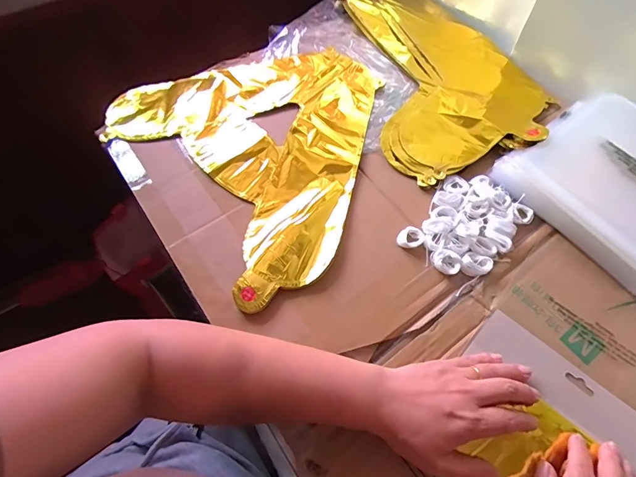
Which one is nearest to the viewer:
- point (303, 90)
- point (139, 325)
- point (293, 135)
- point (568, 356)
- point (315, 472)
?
point (139, 325)

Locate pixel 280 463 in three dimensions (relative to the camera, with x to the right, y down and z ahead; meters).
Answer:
(-0.054, 0.320, 0.545)

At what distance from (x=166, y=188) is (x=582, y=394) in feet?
1.69

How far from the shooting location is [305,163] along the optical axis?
0.49 metres

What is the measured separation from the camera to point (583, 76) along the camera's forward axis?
21.55 inches

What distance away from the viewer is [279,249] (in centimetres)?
43.6

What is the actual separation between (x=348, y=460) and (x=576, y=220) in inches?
13.88

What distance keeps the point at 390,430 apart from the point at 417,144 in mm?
348

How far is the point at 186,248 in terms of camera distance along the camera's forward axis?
0.45 meters

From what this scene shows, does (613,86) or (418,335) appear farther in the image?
(613,86)

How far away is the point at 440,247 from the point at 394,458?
0.22 metres

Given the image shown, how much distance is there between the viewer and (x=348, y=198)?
0.47m

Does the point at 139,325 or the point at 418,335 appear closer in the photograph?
the point at 139,325

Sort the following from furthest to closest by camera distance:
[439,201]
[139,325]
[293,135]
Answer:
[293,135] → [439,201] → [139,325]

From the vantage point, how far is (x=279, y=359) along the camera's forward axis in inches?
12.27

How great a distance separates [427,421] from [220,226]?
0.30m

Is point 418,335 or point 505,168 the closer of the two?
point 418,335

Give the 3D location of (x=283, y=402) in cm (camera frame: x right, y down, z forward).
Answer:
(-2.7, 12.7, 29.8)

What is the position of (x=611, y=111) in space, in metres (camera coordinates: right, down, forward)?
(0.394, -0.171, 0.510)

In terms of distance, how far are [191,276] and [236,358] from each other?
169 millimetres

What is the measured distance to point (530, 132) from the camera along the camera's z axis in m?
0.49

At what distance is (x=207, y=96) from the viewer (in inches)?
22.89

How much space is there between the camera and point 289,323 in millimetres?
408
